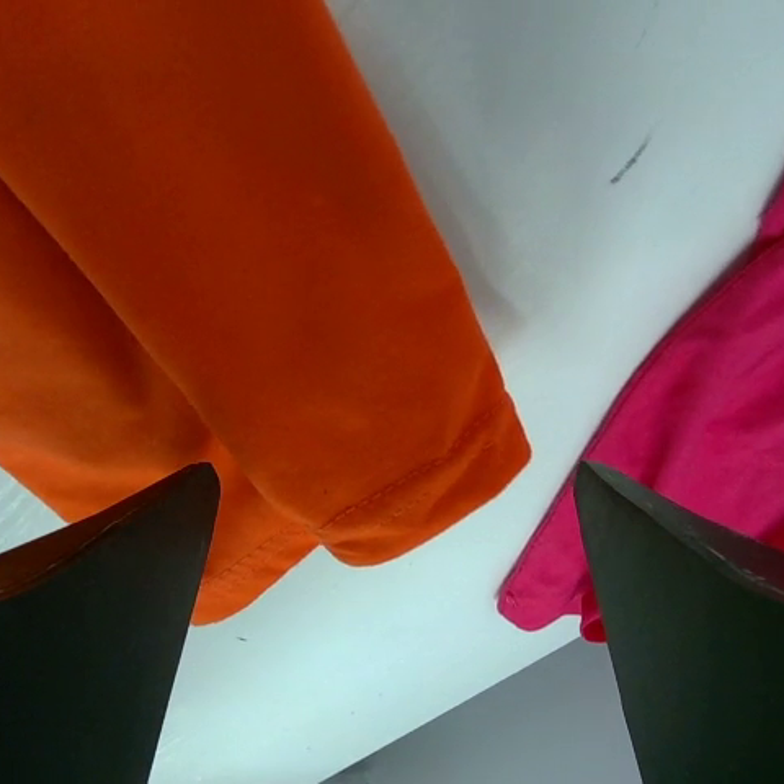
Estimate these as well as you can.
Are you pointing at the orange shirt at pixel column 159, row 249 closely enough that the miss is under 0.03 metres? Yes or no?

No

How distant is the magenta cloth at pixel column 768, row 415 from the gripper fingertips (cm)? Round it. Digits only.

16

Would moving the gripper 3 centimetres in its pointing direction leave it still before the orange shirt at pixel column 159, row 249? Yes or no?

No

